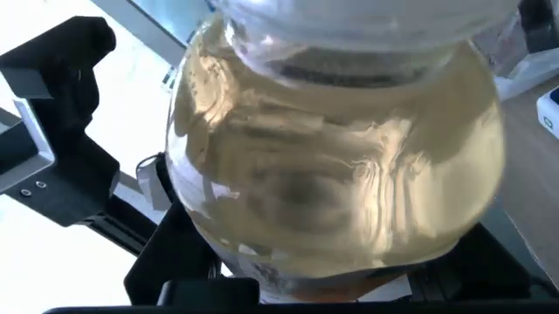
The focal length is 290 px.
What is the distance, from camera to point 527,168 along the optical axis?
41.4 cm

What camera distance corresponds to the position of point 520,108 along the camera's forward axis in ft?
1.533
